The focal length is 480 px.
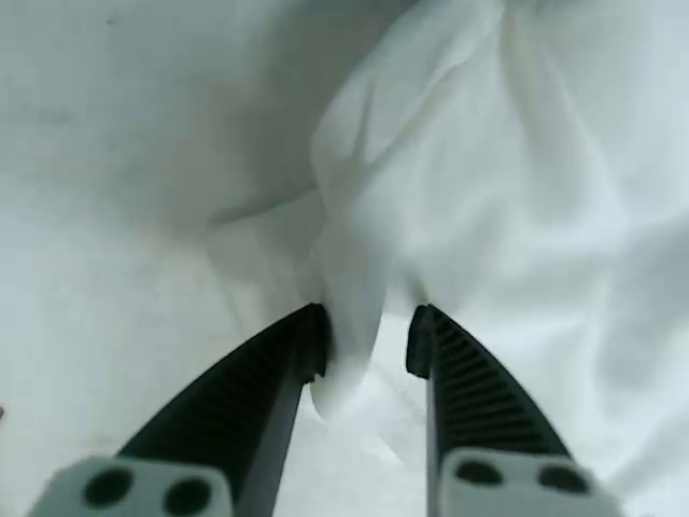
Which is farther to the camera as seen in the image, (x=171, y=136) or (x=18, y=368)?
(x=18, y=368)

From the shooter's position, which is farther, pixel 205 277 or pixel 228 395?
pixel 205 277

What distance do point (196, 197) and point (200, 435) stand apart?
6.1 centimetres

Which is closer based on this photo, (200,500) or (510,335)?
(200,500)

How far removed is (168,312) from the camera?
5.63 inches

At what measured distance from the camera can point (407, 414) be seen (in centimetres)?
15.9

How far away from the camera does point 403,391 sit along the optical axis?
0.155 m

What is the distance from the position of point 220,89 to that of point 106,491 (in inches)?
3.25

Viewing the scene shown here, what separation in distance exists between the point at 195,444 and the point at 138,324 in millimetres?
72

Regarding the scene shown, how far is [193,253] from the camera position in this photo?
13.2cm

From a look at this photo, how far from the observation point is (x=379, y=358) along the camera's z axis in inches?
5.84

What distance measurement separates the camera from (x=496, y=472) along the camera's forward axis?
0.075m

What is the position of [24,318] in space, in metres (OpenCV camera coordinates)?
(-0.099, 0.018, 0.145)

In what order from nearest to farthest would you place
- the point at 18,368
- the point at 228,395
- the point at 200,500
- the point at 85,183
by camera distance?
the point at 200,500 → the point at 228,395 → the point at 85,183 → the point at 18,368

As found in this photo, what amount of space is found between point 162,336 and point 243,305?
1.13 inches

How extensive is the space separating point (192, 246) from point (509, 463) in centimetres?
9.4

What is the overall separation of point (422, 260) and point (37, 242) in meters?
0.105

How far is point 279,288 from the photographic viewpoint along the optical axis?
0.452ft

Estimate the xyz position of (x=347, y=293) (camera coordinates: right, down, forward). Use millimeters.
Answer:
(-2, 10, 134)

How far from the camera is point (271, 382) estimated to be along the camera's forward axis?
0.338 feet

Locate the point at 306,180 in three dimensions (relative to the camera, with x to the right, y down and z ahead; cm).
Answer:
(-1.2, -2.0, 12.1)

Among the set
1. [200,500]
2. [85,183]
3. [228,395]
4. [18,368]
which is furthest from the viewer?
[18,368]

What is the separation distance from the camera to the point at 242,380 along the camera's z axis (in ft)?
0.337
